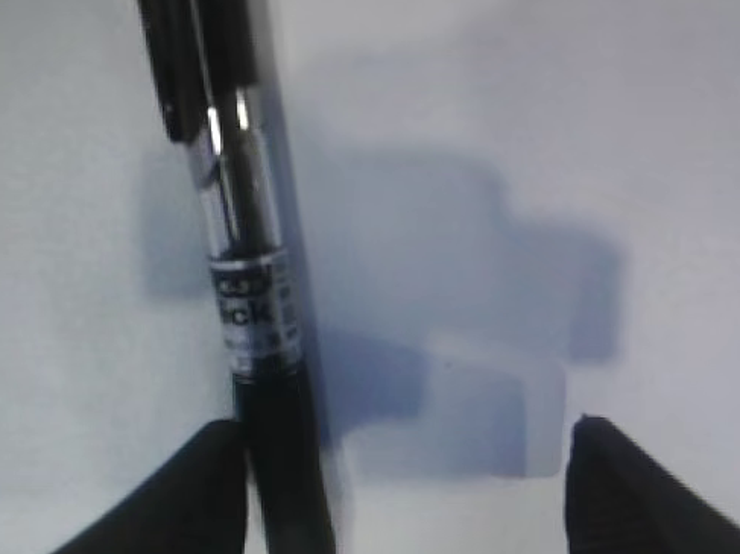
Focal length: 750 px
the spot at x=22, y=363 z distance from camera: 0.12 meters
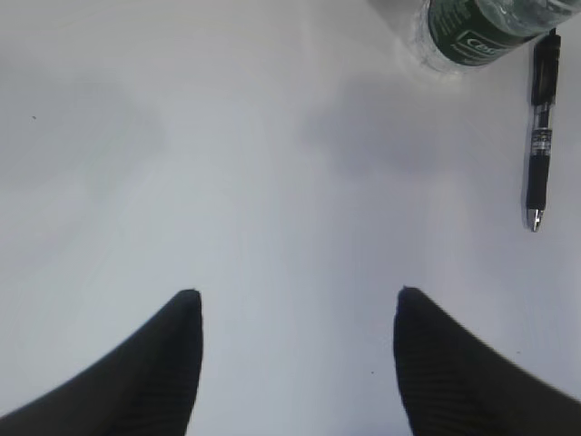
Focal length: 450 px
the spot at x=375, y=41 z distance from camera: 0.31 meters
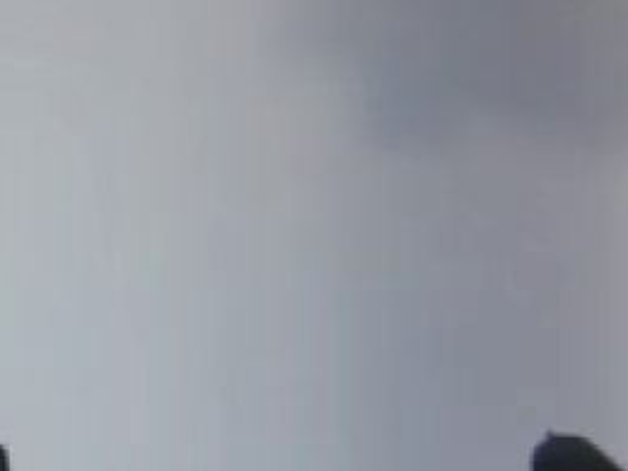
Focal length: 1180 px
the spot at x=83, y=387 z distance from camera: 0.30 meters
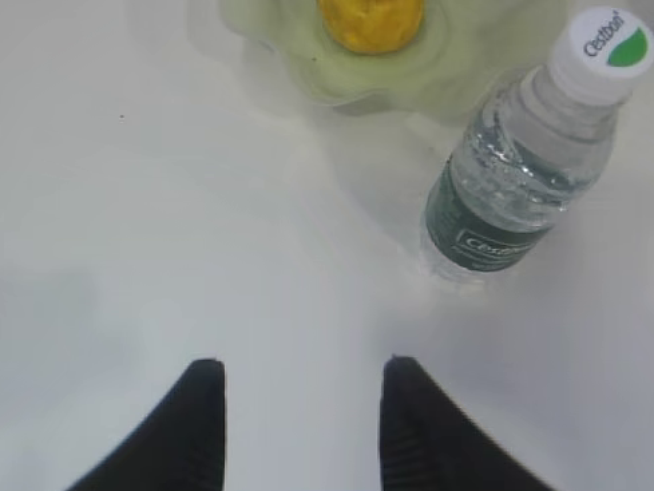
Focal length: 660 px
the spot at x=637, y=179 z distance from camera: 0.42 meters
